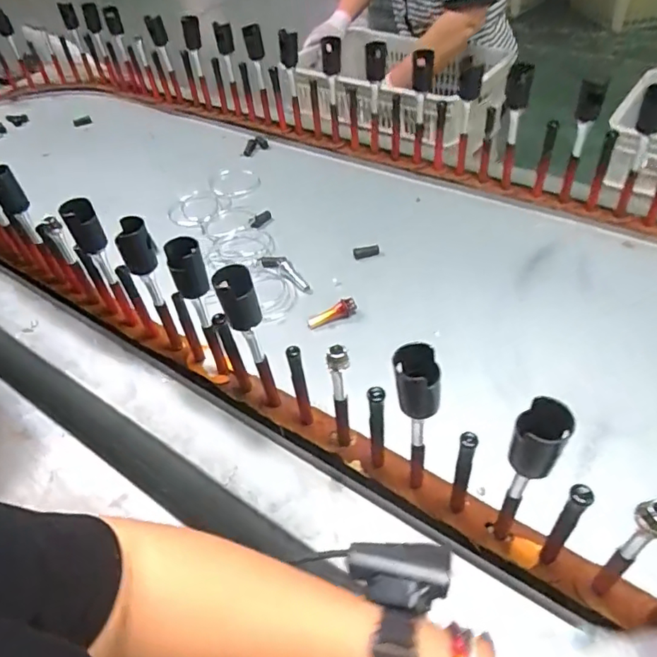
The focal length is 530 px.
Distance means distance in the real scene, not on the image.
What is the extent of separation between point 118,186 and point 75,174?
0.145 metres

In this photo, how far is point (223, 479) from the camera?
2.306 ft

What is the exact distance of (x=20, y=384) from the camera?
1.083 m

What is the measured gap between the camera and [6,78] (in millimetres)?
1822

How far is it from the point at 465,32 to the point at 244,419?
108.1 centimetres

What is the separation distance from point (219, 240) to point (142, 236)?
1.341ft

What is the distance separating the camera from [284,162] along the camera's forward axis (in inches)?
50.10

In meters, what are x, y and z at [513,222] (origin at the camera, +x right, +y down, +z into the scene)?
(0.352, -0.202, 1.010)

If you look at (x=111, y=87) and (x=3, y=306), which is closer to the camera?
(x=3, y=306)

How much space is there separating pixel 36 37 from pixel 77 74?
0.507ft

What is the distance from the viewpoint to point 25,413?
105.5 cm

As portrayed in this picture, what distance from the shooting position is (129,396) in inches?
32.49

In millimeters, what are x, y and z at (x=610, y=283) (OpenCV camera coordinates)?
(478, -76, 902)

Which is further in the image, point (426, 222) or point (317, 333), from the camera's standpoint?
point (426, 222)

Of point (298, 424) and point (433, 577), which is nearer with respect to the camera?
point (433, 577)

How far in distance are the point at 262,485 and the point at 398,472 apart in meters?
0.176

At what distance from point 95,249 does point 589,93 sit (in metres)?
0.803

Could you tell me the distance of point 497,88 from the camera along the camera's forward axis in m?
1.350

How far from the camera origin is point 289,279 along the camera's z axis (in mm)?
962

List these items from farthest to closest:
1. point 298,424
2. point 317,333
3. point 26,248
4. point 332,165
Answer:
point 332,165, point 26,248, point 317,333, point 298,424

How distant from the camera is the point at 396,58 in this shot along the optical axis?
1.445 m

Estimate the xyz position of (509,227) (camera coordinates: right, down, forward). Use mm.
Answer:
(342, -192, 1006)

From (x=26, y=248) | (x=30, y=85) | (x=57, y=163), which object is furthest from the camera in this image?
(x=30, y=85)
